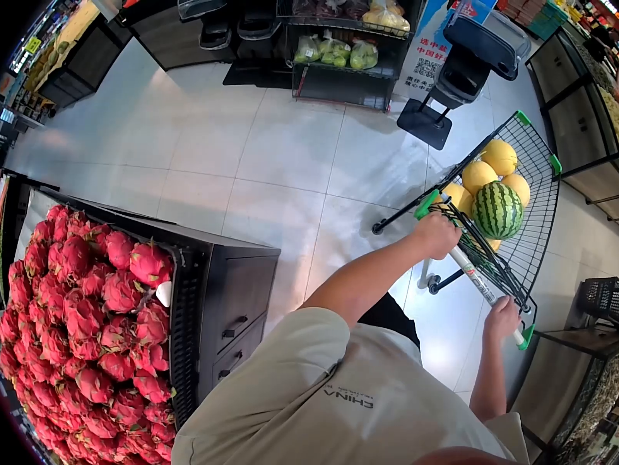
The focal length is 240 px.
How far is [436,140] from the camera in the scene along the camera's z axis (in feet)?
4.131

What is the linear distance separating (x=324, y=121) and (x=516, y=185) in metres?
1.104

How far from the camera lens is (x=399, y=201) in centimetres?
127.2

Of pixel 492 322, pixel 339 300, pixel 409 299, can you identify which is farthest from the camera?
pixel 409 299

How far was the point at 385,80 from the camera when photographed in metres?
1.267

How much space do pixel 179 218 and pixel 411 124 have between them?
158.7cm

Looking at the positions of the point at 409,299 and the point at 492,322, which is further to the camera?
the point at 409,299

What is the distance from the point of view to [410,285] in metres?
1.221

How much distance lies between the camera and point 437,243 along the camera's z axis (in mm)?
425

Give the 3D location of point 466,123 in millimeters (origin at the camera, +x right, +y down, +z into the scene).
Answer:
(1021, -732, 1200)

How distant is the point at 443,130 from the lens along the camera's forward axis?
4.035 feet

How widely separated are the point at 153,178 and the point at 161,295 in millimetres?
1400

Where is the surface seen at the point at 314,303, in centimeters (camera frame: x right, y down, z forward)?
(0.6, 9.6, 31.4)

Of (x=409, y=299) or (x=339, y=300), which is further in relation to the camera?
(x=409, y=299)

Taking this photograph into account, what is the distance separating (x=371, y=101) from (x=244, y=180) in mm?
918

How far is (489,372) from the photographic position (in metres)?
0.323

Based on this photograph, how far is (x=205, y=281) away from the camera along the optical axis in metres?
0.555

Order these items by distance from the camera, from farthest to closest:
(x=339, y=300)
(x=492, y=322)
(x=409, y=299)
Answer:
(x=409, y=299)
(x=492, y=322)
(x=339, y=300)

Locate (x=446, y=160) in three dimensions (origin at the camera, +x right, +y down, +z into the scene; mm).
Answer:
(831, -447, 1241)

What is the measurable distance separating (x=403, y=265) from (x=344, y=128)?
1.165 meters

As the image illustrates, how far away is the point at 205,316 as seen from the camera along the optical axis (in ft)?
1.917

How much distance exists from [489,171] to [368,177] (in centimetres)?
68.7
